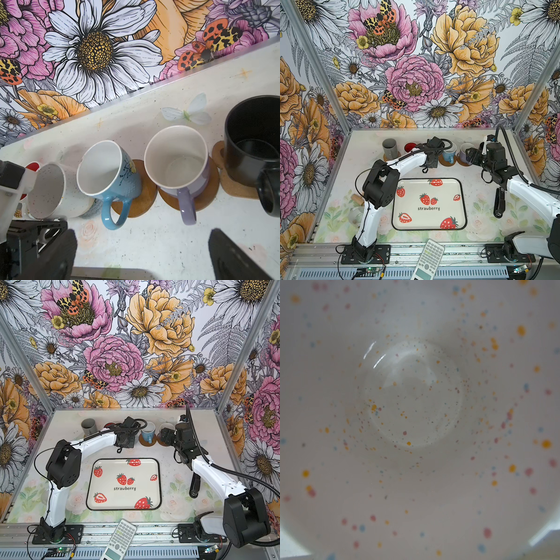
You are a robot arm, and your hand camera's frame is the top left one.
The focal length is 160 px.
How far do the fingertips need to slide left or right to match up with the blue mug seen at (107, 170)? Tell me briefly.
Close to 6.3 centimetres left.
How much approach distance remains between the fingertips and the paw coaster seen at (235, 186)? Tell me briefly.
13.2 centimetres or so.
how far to the brown disc seen at (140, 201) from the fingertips
Answer in a sentence.
The gap is 20.7 centimetres.
From the tips of the fingers, how far forward along the approach axis is the blue mug seen at (107, 170)? Tell me briefly.
18.2 centimetres or so.
